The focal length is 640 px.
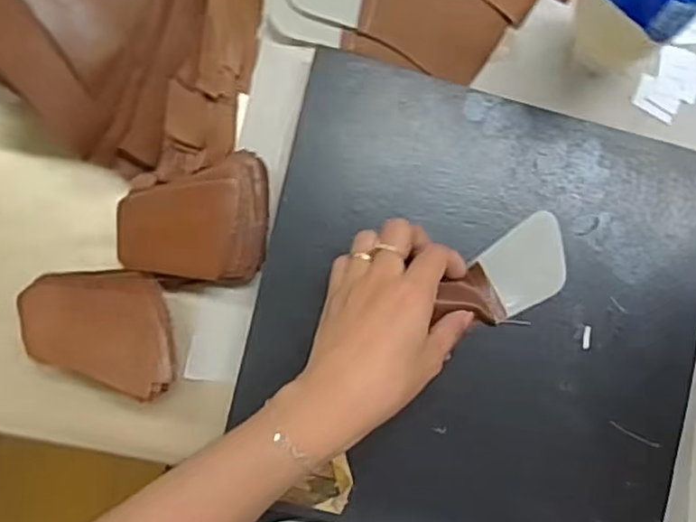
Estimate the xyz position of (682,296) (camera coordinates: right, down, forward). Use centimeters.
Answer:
(23.5, 2.4, 42.0)

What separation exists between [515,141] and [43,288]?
317 millimetres

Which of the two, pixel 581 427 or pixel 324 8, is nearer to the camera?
pixel 581 427

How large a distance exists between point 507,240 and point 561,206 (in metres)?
0.050

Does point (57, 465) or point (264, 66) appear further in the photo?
point (57, 465)

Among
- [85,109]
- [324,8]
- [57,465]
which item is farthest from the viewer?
[57,465]

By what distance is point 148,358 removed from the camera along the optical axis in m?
0.425

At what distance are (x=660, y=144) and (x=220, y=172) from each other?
300mm

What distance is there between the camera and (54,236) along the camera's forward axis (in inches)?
18.37

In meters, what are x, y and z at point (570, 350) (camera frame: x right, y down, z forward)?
(0.154, 0.062, 0.420)

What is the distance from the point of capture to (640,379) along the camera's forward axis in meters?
0.418

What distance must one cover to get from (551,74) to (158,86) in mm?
264

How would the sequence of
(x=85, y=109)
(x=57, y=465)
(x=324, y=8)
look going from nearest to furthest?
(x=85, y=109), (x=324, y=8), (x=57, y=465)

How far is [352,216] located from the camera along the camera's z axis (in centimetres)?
43.6

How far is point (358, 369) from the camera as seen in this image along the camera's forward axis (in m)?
0.346

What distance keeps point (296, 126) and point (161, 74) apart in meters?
0.086

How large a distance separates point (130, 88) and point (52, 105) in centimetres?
4.5

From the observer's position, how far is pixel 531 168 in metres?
0.434

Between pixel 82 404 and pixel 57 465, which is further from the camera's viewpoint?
pixel 57 465

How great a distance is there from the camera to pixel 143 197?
1.442ft

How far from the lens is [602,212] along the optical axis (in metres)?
0.429

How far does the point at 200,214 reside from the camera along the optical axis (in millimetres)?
429

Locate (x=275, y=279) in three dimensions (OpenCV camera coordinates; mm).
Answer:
(-45, 14, 436)
